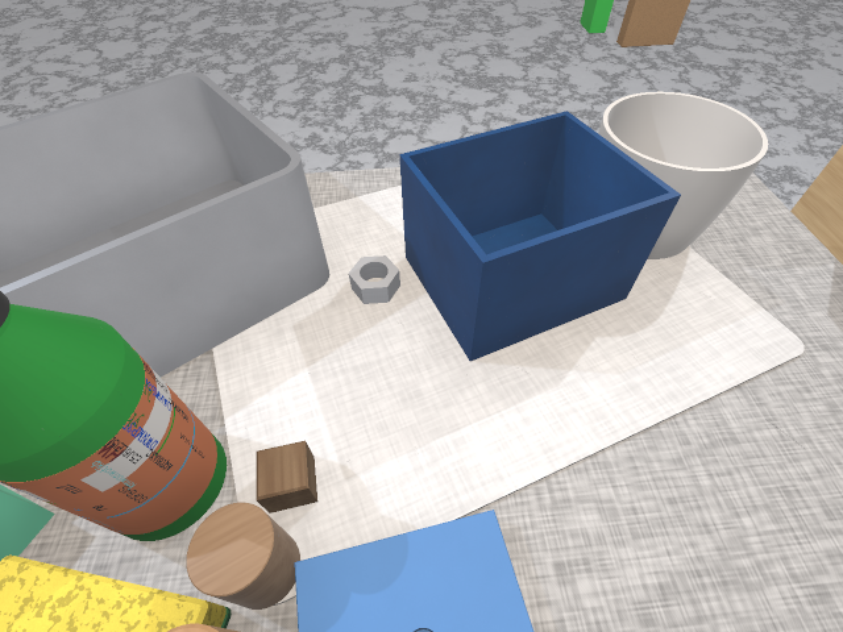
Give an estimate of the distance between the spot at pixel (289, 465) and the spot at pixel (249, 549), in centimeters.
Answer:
About 5 centimetres
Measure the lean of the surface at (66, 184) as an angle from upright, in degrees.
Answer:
About 0°
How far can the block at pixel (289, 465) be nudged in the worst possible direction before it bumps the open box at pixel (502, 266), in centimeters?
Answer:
About 11 centimetres
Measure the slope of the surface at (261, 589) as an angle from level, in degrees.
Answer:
About 90°
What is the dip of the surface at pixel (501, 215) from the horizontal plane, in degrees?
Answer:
About 90°
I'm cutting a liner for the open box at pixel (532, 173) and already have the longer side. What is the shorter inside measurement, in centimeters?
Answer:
About 10 centimetres
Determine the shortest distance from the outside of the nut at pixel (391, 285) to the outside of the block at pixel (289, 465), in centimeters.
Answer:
About 12 centimetres
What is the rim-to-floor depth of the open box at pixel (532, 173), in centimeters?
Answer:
About 9 centimetres
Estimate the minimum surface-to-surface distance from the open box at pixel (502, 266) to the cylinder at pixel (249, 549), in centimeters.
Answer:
About 14 centimetres
